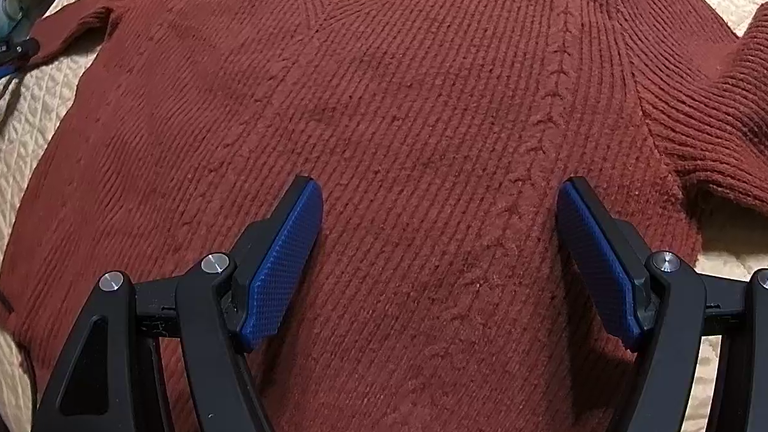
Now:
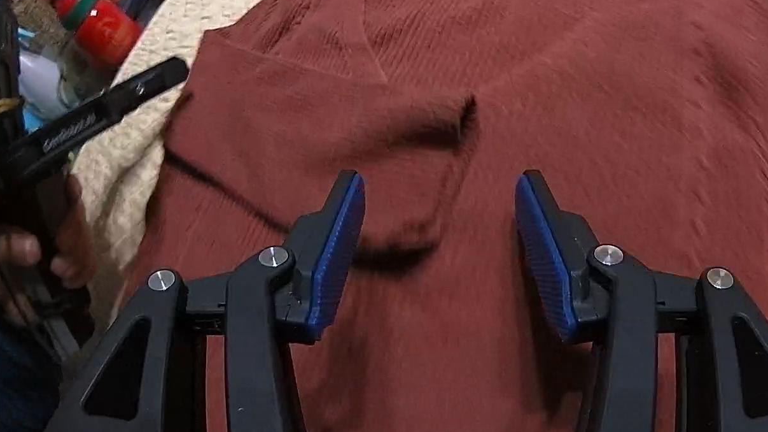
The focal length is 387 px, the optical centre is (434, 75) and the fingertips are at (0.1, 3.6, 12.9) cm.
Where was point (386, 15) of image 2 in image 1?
out of view
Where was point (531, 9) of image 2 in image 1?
out of view
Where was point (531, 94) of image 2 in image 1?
out of view
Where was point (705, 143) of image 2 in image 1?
[573, 19]
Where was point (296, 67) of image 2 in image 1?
out of view
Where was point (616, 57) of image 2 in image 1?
out of view
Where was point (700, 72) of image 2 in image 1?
out of view
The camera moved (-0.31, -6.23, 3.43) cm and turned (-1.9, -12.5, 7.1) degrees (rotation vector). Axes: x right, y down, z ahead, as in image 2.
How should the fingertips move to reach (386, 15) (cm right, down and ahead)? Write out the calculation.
Match in image 1: out of view, so can't triangulate
Depth ≈ 20.9 cm
Right of the camera = (x - centre x) × depth / focal length = (386 - 434) × 20.9 / 387 = -2.6 cm
Down from the camera = (y - centre y) × depth / focal length = (15 - 75) × 20.9 / 387 = -3.2 cm
Offset = (right, down, depth) - fingertips = (-2.6, -3.2, 20.9) - (0.1, 3.6, 12.9) = (-2.7, -6.8, 8.0) cm
Would closing now pinch that exact spot? no
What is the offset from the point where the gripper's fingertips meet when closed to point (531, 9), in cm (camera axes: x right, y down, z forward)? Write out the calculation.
Match in image 1: out of view, so can't triangulate
Depth ≈ 17.6 cm
Right of the camera ≈ 4.6 cm
Down from the camera ≈ -3.1 cm
Offset = (right, down, depth) - fingertips = (4.6, -3.1, 17.6) - (0.1, 3.6, 12.9) = (4.5, -6.7, 4.7) cm
Would closing now pinch that exact spot? no
